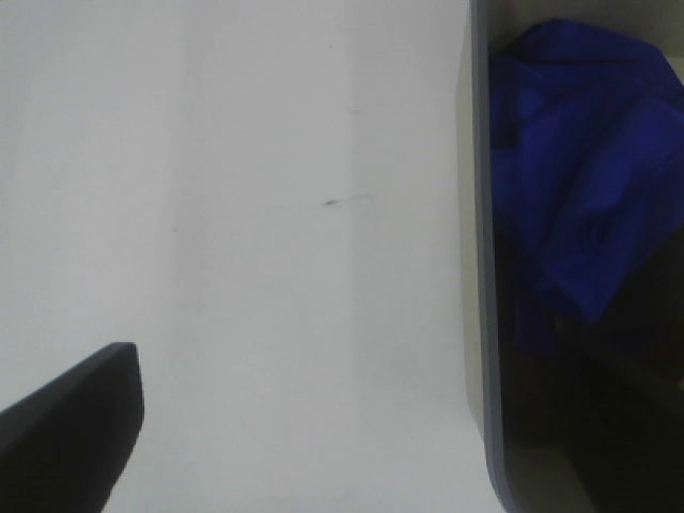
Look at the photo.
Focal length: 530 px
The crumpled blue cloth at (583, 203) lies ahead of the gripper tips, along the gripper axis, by 24.6 cm.
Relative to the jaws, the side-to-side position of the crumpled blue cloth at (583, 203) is 16.9 cm right.
